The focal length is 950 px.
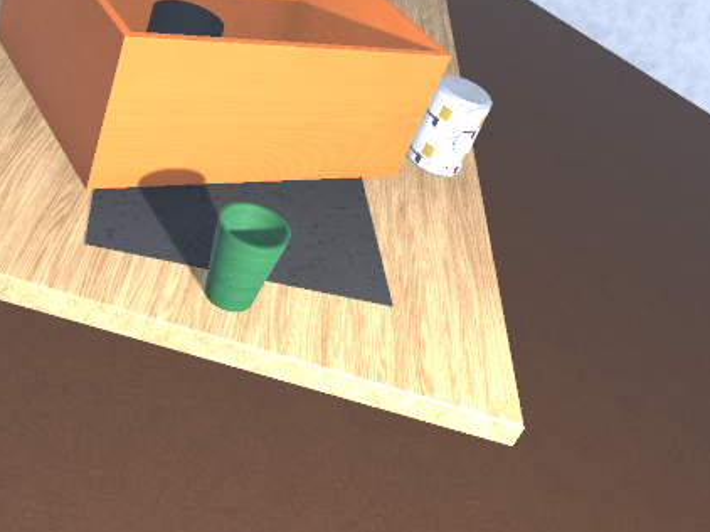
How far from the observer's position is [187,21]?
1116 mm

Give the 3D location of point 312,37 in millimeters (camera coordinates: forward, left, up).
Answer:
(1264, 58, 305)

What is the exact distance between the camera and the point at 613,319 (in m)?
2.41

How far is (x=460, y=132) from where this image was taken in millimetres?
1171

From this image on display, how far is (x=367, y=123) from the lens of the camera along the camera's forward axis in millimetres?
1079

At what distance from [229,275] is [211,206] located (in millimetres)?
165

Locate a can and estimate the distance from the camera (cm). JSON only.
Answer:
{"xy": [450, 127], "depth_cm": 116.7}

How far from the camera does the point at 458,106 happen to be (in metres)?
1.15

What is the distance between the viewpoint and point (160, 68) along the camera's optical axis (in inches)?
34.44

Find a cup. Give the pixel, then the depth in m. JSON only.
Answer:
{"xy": [241, 260], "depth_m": 0.819}

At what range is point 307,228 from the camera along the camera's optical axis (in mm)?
1010

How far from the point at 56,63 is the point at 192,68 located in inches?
6.44

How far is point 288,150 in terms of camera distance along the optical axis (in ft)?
3.41

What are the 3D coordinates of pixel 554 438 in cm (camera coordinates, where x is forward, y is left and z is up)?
(195.7, -40.4, -34.9)
